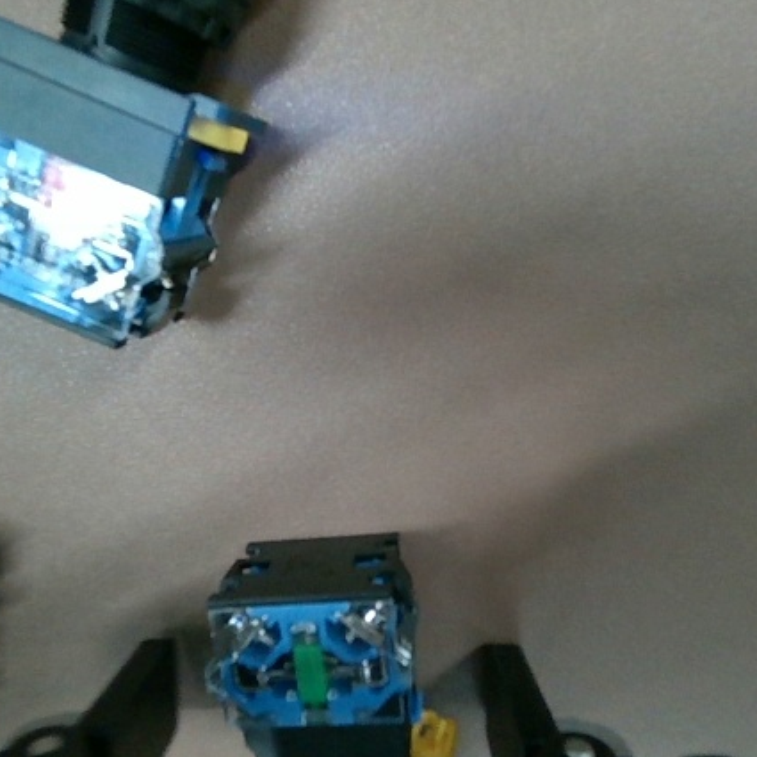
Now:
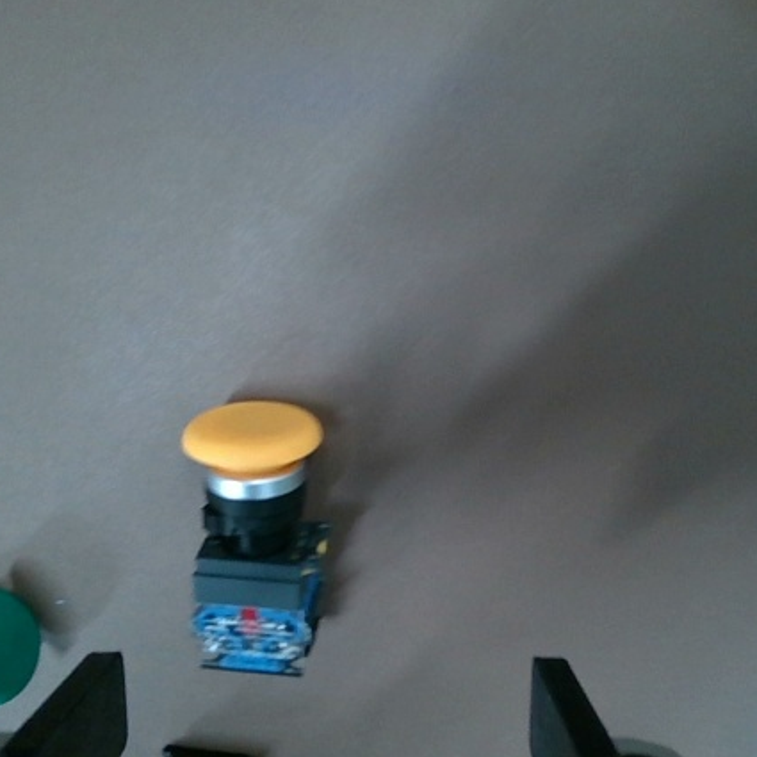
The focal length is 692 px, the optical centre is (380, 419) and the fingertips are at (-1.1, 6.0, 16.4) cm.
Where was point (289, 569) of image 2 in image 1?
[171, 103]
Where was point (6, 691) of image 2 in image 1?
out of view
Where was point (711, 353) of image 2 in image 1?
out of view
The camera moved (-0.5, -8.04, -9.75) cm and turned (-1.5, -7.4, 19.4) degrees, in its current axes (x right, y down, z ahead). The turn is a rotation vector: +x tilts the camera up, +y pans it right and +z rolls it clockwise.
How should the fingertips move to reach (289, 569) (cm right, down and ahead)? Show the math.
In image 1: (171, 103)
Lens distortion: small
Without the rotation = (171, 103) rotated by (1.5, 7.4, -19.4) degrees = (170, 165)
Parallax in y = 165 - 569 = -404 px
Pixels from centre = 165 - 419 = -254 px
Depth = (focal length × move down - pixels from centre × move ahead) / parallax = (692 × (-8.04) - (-254) × (-9.75)) / (-404) = (-5563.68 - 2476.5) / (-404) = -8040.18 / (-404) = 19.9 cm
Right of the camera = (x - centre x) × depth / focal length = (289 - 380) × 19.9 / 692 = -2.6 cm
Down from the camera = (y - centre y) × depth / focal length = (569 - 419) × 19.9 / 692 = 4.3 cm
Offset = (right, down, depth) - fingertips = (-2.6, 4.3, 19.9) - (-1.1, 6.0, 16.4) = (-1.5, -1.7, 3.5) cm
Would the fingertips close on that exact spot? no
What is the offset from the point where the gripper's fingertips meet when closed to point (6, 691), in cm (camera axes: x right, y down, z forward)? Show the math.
In image 1: out of view, so can't triangulate
Depth ≈ 22.5 cm
Right of the camera ≈ -12.3 cm
Down from the camera ≈ 9.0 cm
Offset = (right, down, depth) - fingertips = (-12.3, 9.0, 22.5) - (-1.1, 6.0, 16.4) = (-11.2, 3.0, 6.1) cm
Would the fingertips close on that exact spot? no
